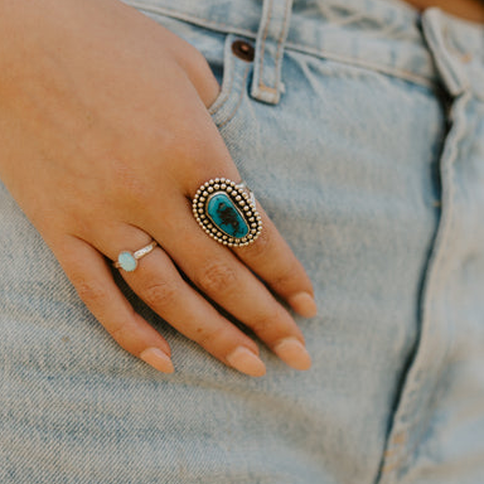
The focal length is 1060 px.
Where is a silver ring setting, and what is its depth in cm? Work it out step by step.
Position in the image: (227, 212)
Opposite edges: (201, 185), (255, 240)
Size in pixels = √((255 - 201)² + (240 - 185)²) = 77 px
Actual size ≈ 2.5 cm
Distance from the camera = focal length × actual size / size in pixels = 1060 × 2.5 / 77 = 34.4 cm
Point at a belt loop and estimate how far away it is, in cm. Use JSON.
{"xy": [274, 25], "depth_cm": 38.3}
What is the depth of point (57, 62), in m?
0.351
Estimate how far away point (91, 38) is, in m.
0.352
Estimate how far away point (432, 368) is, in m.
0.402
